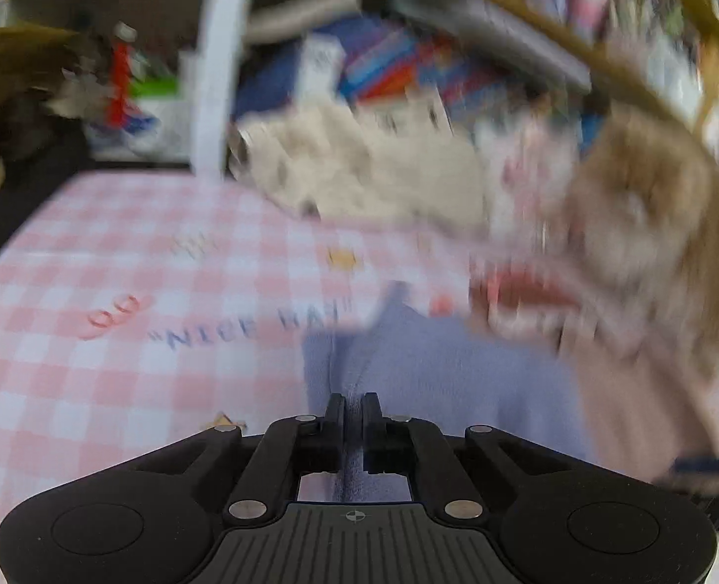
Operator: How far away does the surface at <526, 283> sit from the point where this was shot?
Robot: About 38.2 centimetres.
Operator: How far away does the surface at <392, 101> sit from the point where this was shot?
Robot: About 45.2 centimetres.
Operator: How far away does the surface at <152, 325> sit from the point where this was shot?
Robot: About 21.0 centimetres.
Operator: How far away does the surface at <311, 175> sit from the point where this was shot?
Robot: About 37.8 centimetres.
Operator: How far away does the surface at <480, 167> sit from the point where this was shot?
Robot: About 43.9 centimetres.
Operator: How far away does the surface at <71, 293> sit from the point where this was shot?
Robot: About 20.7 centimetres.
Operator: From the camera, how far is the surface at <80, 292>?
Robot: It's 21.0 centimetres away.
